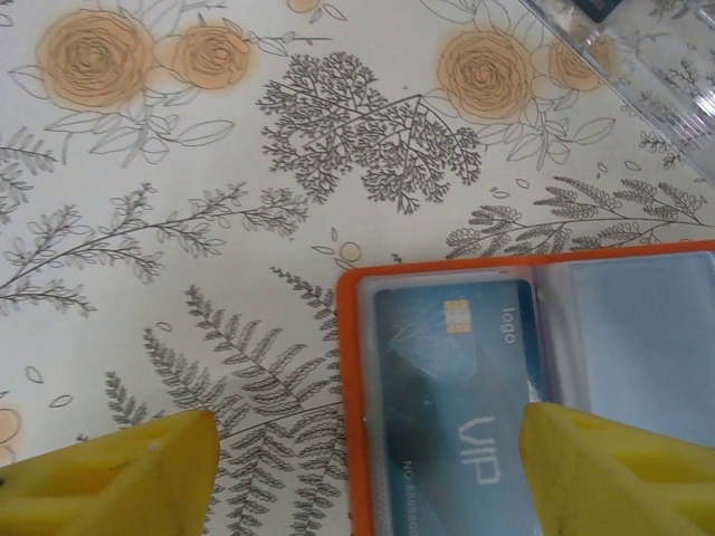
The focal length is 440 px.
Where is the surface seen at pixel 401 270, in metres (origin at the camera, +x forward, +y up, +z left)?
(0.153, -0.001, -0.014)

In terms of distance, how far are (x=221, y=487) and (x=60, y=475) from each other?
8.2 cm

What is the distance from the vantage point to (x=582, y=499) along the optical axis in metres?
0.07

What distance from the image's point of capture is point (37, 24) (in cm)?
15.7

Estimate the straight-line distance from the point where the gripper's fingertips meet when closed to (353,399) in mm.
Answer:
53

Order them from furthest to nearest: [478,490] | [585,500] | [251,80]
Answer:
[251,80] > [478,490] > [585,500]

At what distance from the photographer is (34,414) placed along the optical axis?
0.453ft

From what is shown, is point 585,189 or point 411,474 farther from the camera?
point 585,189

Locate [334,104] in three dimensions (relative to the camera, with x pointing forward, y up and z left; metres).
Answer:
(0.164, 0.062, 0.010)

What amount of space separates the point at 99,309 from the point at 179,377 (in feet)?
0.12

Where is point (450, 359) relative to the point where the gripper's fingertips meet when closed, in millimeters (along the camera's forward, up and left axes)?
(49, 5, -28)

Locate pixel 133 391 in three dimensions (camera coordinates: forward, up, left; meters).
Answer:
(0.142, -0.040, 0.075)

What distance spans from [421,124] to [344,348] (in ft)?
0.29

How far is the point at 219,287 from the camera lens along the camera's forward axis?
0.15 metres

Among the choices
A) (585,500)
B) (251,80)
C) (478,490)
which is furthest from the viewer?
(251,80)

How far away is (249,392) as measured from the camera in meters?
0.15

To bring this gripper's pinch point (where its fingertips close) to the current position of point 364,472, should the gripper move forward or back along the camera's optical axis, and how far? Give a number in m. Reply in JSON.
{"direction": "forward", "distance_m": 0.048}

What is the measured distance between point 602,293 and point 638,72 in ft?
0.33

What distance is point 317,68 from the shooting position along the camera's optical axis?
0.17 m

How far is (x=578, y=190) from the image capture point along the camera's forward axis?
169 millimetres

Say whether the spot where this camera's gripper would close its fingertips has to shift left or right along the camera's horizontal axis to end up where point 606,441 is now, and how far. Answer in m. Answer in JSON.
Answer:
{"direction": "right", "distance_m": 0.039}

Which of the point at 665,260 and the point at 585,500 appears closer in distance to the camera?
the point at 585,500

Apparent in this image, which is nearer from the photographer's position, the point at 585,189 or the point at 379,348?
the point at 379,348

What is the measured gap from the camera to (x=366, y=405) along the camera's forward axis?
14.2 centimetres

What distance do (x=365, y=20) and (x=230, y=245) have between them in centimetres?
10.3

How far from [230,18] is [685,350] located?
20.4cm

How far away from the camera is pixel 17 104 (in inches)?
5.98
